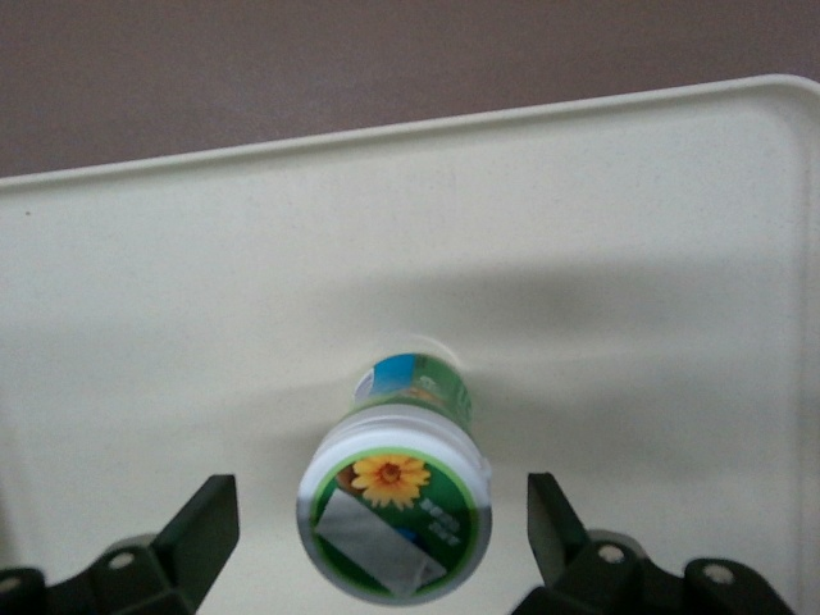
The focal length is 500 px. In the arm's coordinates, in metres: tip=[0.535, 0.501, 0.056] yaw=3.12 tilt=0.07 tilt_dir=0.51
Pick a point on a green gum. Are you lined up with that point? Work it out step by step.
Green gum: pixel (395, 513)
Spot straight below the gripper: (384, 477)
Gap right in the picture ≈ 0.005 m
Gap up in the picture ≈ 0.001 m
Picture right, in the arm's axes = (cos(yaw), sin(yaw)) = (cos(3.12), sin(3.12)) = (-1.000, 0.022)
Picture up, in the arm's axes = (-sin(yaw), cos(yaw)) = (-0.022, -1.000)
Move = gap right * picture right + gap up * picture up = 0.005 * (-1.000, 0.022) + 0.001 * (-0.022, -1.000) = (-0.005, -0.001) m
Goal = tip + move = (0.535, 0.501) + (-0.005, -0.001) = (0.530, 0.500) m
Distance to move = sqrt((-0.005)^2 + (-0.001)^2) = 0.005 m
Lined up (within 0.02 m)? 0.005 < 0.02, so yes
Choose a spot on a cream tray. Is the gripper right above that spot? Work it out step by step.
Cream tray: pixel (641, 256)
Spot straight below the gripper: (384, 477)
Gap right in the picture ≈ 0.100 m
Gap up in the picture ≈ 0.064 m
Picture right, in the arm's axes = (cos(yaw), sin(yaw)) = (cos(3.12), sin(3.12)) = (-1.000, 0.022)
Picture up, in the arm's axes = (-sin(yaw), cos(yaw)) = (-0.022, -1.000)
Move = gap right * picture right + gap up * picture up = 0.100 * (-1.000, 0.022) + 0.064 * (-0.022, -1.000) = (-0.101, -0.062) m
Goal = tip + move = (0.535, 0.501) + (-0.101, -0.062) = (0.434, 0.439) m
Distance to move = sqrt((-0.101)^2 + (-0.062)^2) = 0.119 m
Lined up (within 0.02 m)? 0.119 >= 0.02, so no
